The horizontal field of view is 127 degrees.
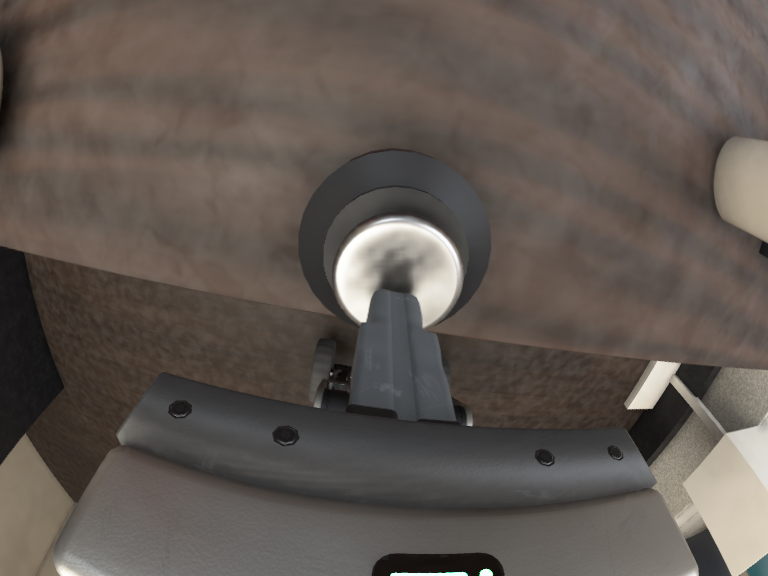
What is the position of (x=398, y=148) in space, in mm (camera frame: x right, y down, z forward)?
(9, -85, 200)

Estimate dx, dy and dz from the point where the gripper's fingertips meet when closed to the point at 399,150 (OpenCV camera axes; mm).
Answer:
(5, -84, 24)

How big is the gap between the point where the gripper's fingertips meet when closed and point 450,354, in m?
1.061

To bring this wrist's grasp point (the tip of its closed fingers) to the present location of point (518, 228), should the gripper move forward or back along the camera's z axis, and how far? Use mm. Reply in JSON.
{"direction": "forward", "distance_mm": 69}

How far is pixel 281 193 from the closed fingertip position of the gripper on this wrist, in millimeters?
116

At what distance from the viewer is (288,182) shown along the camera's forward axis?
209 mm

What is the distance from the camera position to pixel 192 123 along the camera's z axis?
18.9cm

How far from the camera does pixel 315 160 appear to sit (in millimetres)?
203

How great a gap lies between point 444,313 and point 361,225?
0.056 metres

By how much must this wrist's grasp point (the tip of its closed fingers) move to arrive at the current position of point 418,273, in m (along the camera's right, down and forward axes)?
(0.012, -0.017, -0.001)

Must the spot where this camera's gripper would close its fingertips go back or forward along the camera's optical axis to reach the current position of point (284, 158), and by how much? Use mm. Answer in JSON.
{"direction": "forward", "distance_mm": 50}

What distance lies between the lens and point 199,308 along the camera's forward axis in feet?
3.586

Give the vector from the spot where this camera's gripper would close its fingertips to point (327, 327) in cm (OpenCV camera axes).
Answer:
(-18.8, 11.9, 96.7)

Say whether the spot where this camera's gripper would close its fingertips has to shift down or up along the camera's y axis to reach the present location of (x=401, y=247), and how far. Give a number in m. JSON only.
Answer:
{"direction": "up", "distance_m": 0.027}

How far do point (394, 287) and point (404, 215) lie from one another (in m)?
0.032

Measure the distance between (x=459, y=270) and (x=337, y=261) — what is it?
0.054m

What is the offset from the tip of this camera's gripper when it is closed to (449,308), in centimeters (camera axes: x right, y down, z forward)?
(2.7, -0.1, 0.6)

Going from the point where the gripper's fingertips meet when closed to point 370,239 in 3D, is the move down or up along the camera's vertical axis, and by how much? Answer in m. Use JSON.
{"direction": "up", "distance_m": 0.031}

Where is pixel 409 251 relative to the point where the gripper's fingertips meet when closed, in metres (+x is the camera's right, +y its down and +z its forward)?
(0.007, -0.026, -0.006)

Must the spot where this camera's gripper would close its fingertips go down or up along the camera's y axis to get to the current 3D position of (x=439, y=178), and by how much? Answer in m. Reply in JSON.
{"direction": "up", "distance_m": 0.066}
